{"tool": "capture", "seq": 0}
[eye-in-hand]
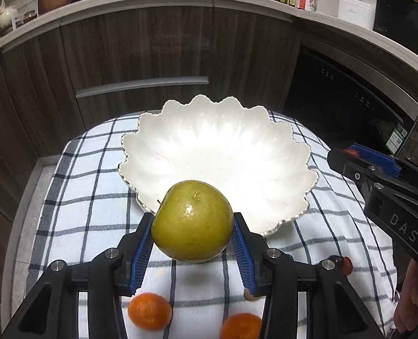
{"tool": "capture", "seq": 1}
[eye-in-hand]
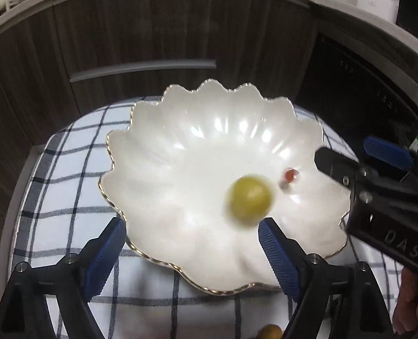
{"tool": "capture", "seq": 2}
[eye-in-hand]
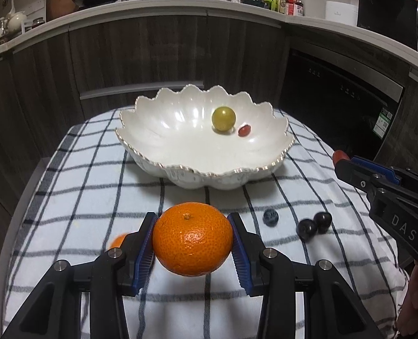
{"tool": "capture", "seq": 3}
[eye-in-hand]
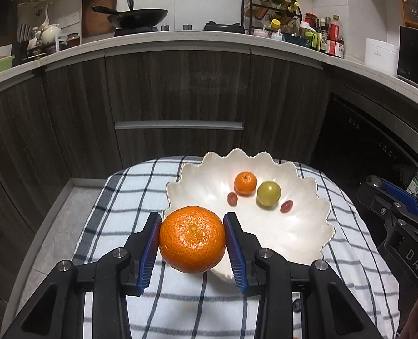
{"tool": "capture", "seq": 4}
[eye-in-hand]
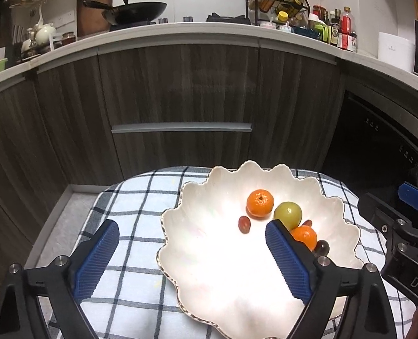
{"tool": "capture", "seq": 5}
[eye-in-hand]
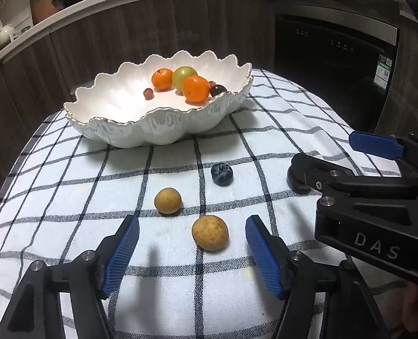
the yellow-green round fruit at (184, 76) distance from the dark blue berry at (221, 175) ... 208 millimeters
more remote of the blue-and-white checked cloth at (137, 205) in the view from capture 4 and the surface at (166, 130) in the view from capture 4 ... the surface at (166, 130) in the view from capture 4
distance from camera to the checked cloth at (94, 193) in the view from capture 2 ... 240 millimeters
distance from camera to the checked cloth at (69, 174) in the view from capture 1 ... 218 millimeters
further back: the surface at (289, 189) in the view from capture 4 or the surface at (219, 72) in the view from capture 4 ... the surface at (219, 72) in the view from capture 4
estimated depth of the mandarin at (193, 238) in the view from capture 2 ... 90 millimeters
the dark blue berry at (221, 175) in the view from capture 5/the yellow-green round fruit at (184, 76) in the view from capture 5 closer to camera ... the dark blue berry
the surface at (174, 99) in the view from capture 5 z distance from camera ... 314 millimeters
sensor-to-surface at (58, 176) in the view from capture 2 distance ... 248 millimeters
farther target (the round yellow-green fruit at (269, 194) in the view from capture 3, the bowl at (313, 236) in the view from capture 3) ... the round yellow-green fruit
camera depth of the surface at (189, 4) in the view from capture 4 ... 826 millimeters
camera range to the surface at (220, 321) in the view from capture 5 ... 97 millimeters
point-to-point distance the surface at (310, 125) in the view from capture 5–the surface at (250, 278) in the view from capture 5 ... 213 millimeters
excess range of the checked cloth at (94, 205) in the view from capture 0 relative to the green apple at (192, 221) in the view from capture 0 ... 159 millimeters
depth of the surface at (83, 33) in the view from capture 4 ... 811 millimeters
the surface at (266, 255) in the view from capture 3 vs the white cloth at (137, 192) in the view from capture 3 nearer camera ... the surface at (266, 255) in the view from capture 3
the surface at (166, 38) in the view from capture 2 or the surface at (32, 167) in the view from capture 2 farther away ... the surface at (32, 167) in the view from capture 2
